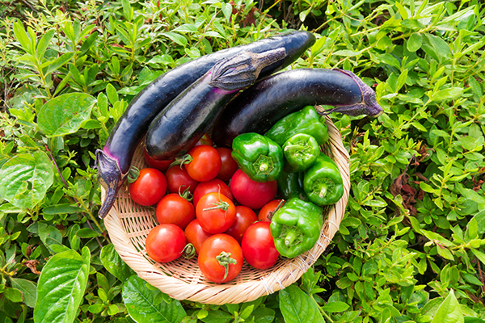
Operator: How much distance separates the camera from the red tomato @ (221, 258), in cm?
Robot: about 35.3 cm
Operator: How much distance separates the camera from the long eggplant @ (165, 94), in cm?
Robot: about 42.5 cm
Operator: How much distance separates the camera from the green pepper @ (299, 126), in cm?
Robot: about 41.2 cm
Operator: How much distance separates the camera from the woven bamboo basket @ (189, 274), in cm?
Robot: about 39.5 cm
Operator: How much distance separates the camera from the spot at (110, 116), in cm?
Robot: about 43.4 cm
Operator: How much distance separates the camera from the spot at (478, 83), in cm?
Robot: about 47.5 cm
